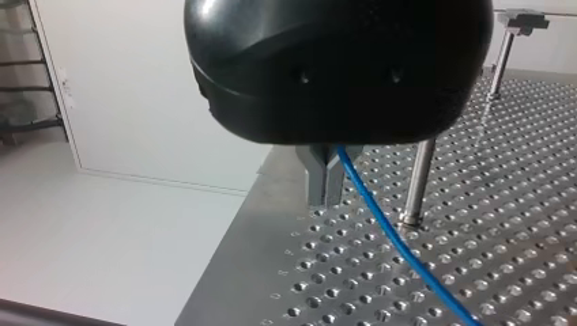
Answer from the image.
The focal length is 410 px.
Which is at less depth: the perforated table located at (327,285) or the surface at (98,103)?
The perforated table located at (327,285).
